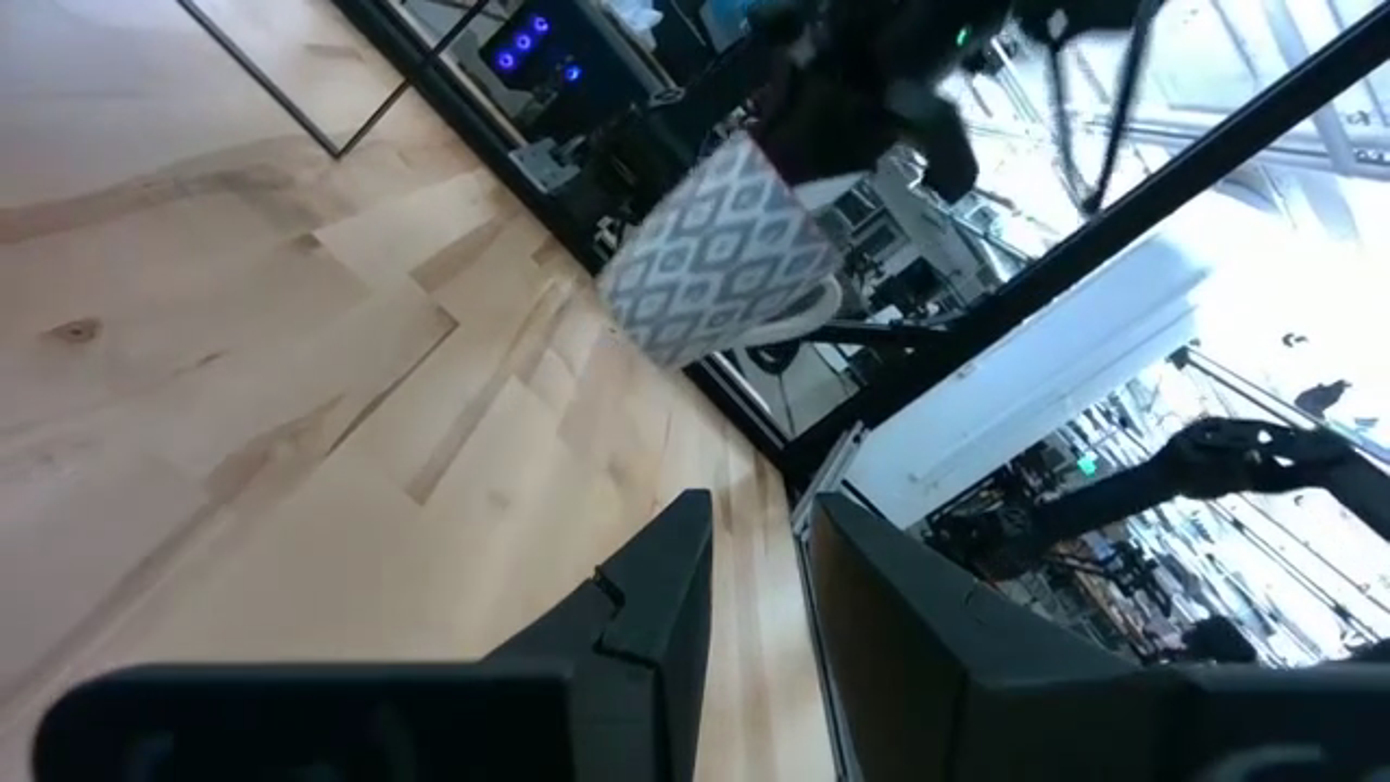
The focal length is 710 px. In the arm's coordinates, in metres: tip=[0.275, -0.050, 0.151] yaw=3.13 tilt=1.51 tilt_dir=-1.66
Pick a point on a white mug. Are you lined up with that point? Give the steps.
White mug: at (713, 246)
Going straight down, the gripper lands: below the image
Gap right in the image ≈ 0.007 m
Gap up in the image ≈ 0.229 m
Image right, in the arm's axes = (cos(yaw), sin(yaw)) = (cos(3.13), sin(3.13)) = (-1.000, 0.012)
Image up, in the arm's axes = (-sin(yaw), cos(yaw)) = (-0.012, -1.000)
Move = gap right · image right + gap up · image up = 0.007 · (-1.000, 0.012) + 0.229 · (-0.012, -1.000) = (-0.010, -0.229) m
Target = tip + move = (0.275, -0.050) + (-0.010, -0.229) = (0.265, -0.279) m
Distance to move = √((-0.010)² + (-0.229)²) = 0.229 m
Lined up (within 0.02 m)? 0.229 ≥ 0.02, so no
